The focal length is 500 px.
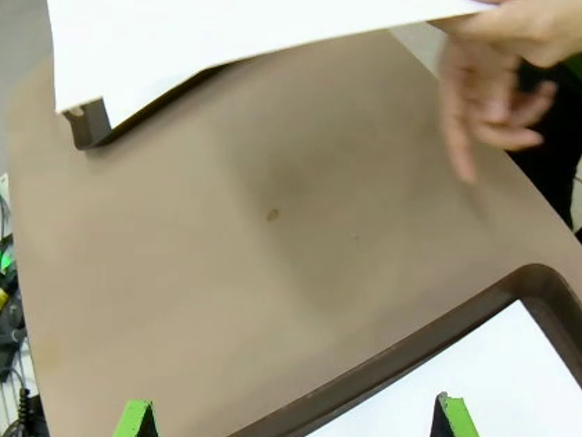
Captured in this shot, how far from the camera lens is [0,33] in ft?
10.639

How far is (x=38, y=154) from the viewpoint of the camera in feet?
2.421

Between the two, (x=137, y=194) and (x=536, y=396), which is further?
(x=137, y=194)

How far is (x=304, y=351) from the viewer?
0.456 m

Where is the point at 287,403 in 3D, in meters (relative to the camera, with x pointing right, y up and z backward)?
(-0.003, -0.169, -0.438)

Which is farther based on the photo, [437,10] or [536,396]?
[536,396]

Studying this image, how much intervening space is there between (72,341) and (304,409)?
30.5 centimetres

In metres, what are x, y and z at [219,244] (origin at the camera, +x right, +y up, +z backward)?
(-0.078, -0.028, -0.541)

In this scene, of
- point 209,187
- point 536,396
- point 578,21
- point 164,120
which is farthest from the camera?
point 164,120

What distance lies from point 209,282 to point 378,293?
0.181 meters

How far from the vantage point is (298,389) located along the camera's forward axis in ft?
1.451

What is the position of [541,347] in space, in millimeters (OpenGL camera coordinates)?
(216, -108, -383)

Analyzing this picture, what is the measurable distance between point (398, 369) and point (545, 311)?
14.0cm

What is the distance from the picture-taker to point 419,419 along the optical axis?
39.1 cm

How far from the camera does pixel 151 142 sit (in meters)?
0.651

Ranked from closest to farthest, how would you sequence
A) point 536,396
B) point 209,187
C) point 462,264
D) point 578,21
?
point 578,21, point 536,396, point 462,264, point 209,187

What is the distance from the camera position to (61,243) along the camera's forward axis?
2.058 ft

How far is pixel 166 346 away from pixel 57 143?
415 mm

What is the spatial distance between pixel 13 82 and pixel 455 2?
10.482ft

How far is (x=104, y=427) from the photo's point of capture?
48.7cm

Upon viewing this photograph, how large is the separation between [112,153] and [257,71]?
0.229 meters

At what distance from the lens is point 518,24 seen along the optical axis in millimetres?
263

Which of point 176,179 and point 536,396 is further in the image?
point 176,179
